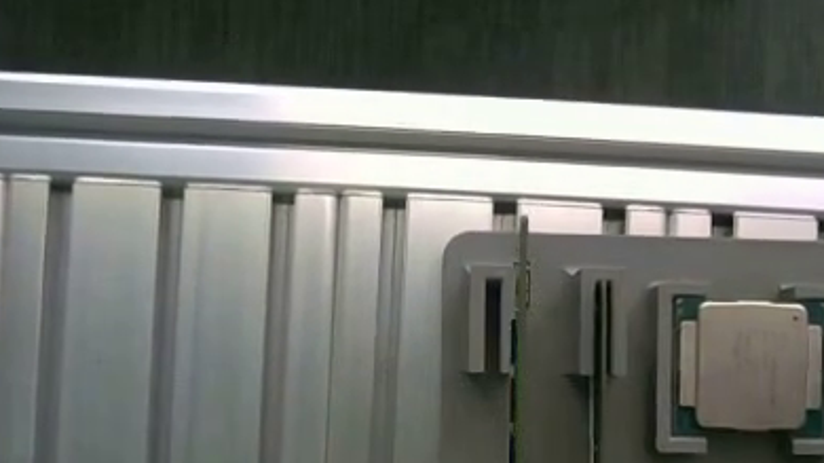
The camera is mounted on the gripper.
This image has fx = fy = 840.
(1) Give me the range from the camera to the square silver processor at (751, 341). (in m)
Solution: 0.282 metres
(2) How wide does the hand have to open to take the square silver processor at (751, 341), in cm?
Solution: 3.8 centimetres
